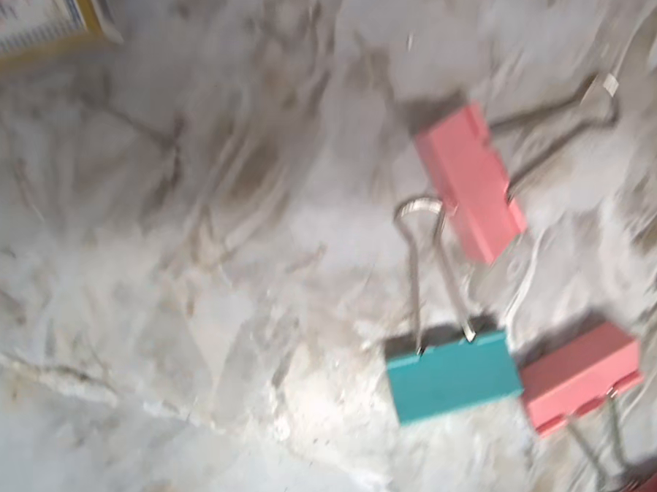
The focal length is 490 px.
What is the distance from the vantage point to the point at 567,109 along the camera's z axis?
7.15 inches

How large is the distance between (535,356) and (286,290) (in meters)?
0.108

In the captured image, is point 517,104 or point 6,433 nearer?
point 517,104

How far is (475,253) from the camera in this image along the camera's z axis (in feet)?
0.600

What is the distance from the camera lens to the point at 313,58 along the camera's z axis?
0.181 m

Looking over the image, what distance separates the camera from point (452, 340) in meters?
0.198

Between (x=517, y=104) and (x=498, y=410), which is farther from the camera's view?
(x=498, y=410)

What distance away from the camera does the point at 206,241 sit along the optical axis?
0.192 m

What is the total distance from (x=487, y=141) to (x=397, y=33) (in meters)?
0.049

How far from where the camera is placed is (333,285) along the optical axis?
0.639 ft

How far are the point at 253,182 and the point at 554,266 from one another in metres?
0.124

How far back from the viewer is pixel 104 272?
19.5 cm

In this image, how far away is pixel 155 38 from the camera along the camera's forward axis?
18.0cm

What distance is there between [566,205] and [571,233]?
0.011m

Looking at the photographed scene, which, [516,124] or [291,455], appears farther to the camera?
[291,455]

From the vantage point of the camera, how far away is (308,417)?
0.204m

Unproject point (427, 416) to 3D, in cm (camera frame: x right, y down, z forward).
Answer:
(3.9, 6.3, 18.6)

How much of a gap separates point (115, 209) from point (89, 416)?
0.077m

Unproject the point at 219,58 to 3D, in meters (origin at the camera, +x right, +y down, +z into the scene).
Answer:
(-0.036, -0.061, 0.181)

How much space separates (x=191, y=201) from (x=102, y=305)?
50mm

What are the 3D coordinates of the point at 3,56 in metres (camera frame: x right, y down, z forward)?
(-0.095, -0.053, 0.165)
